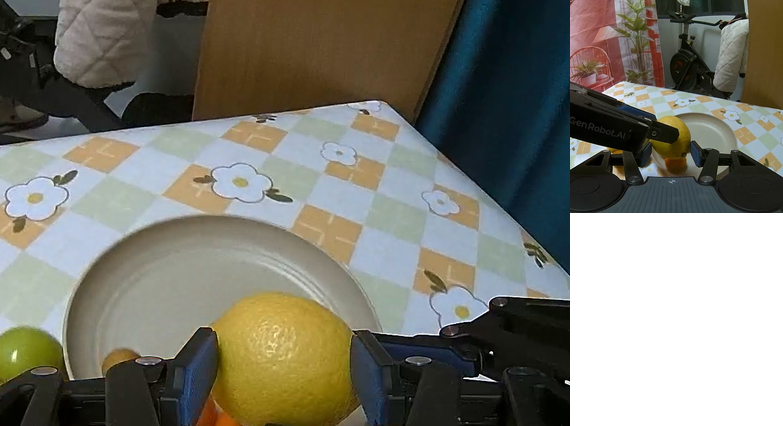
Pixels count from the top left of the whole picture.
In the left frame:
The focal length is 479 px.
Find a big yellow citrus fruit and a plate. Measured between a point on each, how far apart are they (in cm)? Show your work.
Big yellow citrus fruit: pixel (286, 361), depth ~ 15.0 cm
Plate: pixel (139, 269), depth ~ 31.5 cm
Offset across the image ~ 10.0 cm
Depth offset = 31.5 - 15.0 = 16.5 cm
Distance = sqrt(offset across the image**2 + depth offset**2) = sqrt(10.0**2 + 16.5**2) = 19.3 cm
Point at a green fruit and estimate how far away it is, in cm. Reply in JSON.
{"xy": [21, 351], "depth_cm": 22.0}
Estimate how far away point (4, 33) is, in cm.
68.6
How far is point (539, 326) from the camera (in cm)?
16.5
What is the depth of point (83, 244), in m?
0.338
